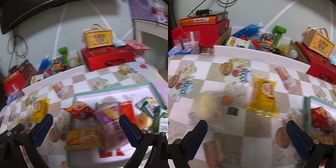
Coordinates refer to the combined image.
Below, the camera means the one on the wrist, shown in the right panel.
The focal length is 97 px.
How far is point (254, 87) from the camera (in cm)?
26.5
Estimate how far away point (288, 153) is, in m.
0.170
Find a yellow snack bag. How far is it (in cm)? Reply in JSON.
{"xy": [264, 98], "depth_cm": 19.6}
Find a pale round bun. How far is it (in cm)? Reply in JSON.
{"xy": [206, 104], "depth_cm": 18.0}
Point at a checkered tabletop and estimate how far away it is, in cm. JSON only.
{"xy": [259, 146], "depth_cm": 17.7}
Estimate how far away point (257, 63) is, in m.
0.311
